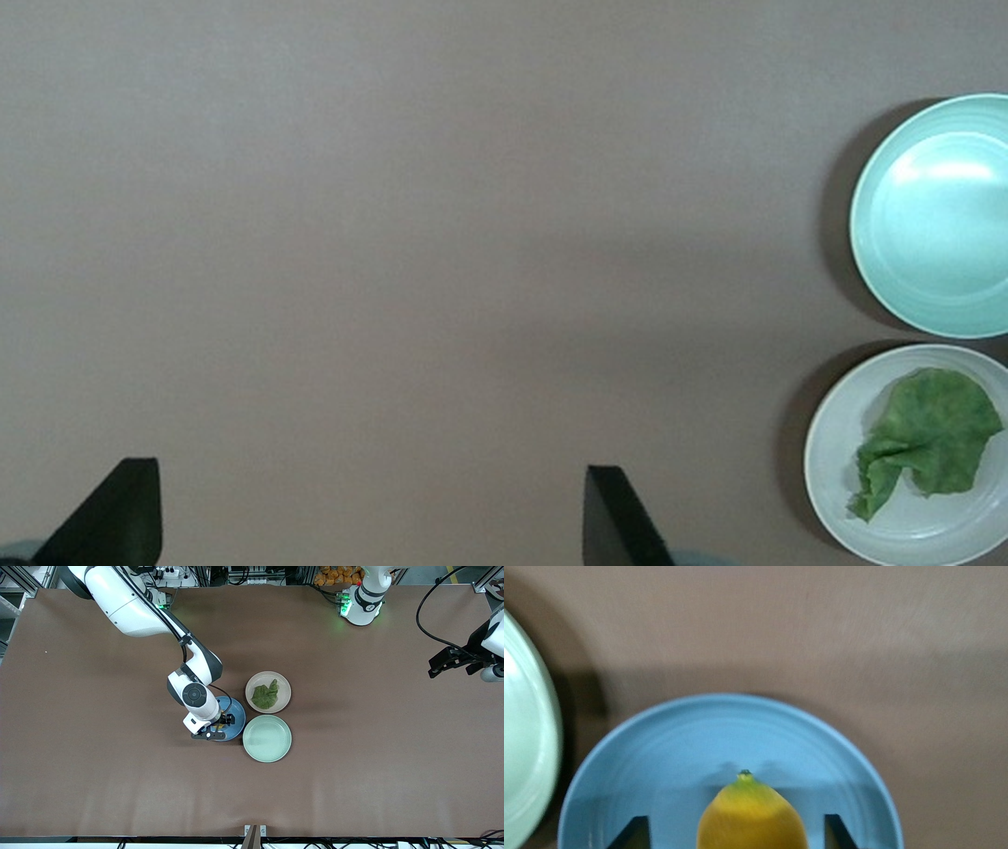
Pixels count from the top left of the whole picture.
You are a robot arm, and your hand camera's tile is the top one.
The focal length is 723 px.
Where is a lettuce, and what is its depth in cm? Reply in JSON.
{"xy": [925, 434], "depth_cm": 60.9}
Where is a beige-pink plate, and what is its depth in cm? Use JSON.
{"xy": [837, 490], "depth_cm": 61.9}
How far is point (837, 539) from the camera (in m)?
0.612
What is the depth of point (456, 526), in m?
0.644
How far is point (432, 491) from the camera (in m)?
0.642
